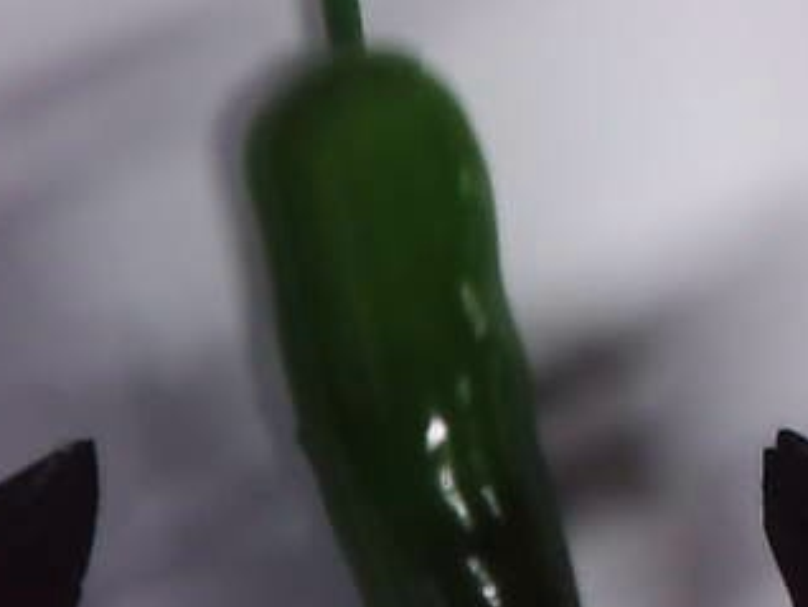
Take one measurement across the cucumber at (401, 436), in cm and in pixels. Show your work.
Real size ~ 3.1 cm
Endpoints: (311, 463), (533, 397)
Apparent size = sqrt((533 - 311)**2 + (463 - 397)**2) = 232 px
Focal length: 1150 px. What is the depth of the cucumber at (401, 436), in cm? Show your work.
Distance = focal length * real size / apparent size = 1150 * 3.1 / 232 = 15.4 cm
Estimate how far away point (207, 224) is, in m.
0.18
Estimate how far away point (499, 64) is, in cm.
18.4
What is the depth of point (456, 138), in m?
0.16
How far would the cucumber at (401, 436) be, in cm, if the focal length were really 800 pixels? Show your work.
Distance = focal length * real size / apparent size = 800 * 3.1 / 232 = 10.7 cm
